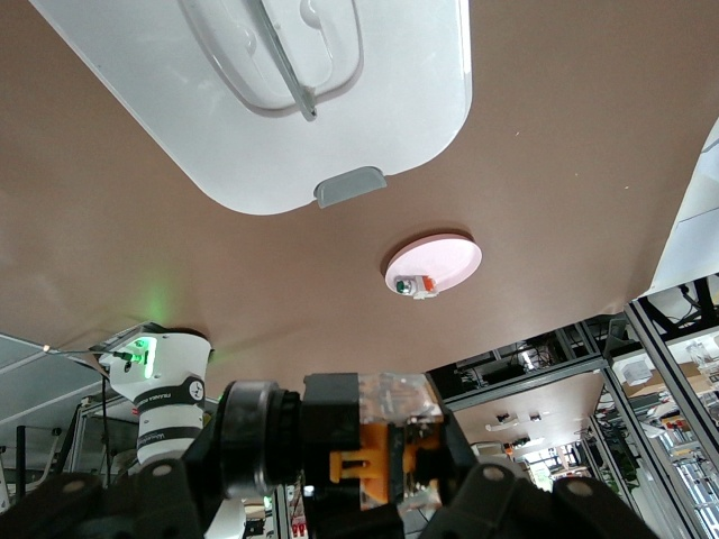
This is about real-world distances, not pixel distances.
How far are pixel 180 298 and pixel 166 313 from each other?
2.42 inches

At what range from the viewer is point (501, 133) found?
592 mm

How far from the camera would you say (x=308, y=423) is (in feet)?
0.415

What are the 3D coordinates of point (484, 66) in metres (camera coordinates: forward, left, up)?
(0.498, -0.140, 0.239)

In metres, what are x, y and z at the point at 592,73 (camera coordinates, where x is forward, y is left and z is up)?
(0.537, -0.286, 0.250)

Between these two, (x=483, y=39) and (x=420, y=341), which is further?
(x=420, y=341)

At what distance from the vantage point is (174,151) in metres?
0.328

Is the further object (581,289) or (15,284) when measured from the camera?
(581,289)

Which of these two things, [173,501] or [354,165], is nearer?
[173,501]

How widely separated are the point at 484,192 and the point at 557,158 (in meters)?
0.117

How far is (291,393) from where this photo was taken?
0.141m

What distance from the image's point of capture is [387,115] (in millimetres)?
337

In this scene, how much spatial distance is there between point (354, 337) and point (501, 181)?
54.6 cm

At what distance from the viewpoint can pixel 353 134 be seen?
346 mm

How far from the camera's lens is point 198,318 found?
2.763ft

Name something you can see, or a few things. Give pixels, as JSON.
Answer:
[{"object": "orange band", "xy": [375, 449]}]

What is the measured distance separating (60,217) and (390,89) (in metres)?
0.482

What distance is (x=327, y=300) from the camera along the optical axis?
0.883 m
